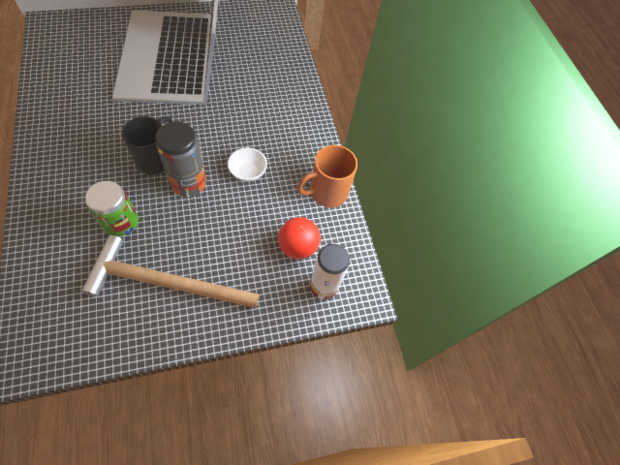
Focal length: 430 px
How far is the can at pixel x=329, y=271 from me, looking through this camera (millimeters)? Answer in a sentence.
From the viewpoint of this photo, the can at pixel x=329, y=271 is 673 millimetres away.

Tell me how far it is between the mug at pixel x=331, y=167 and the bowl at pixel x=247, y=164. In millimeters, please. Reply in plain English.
Straight-line distance, the mug at pixel x=331, y=167 to the bowl at pixel x=247, y=164: 180 millimetres.

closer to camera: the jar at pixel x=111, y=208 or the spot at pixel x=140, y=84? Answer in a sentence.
Of the jar at pixel x=111, y=208 and the spot at pixel x=140, y=84, the camera is closer to the jar at pixel x=111, y=208.

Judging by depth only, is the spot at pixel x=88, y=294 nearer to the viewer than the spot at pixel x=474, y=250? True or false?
true

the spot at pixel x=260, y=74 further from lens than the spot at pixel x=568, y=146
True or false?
true

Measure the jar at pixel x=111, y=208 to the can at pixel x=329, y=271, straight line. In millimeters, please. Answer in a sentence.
The estimated distance from the can at pixel x=329, y=271 to the jar at pixel x=111, y=208 is 387 millimetres.

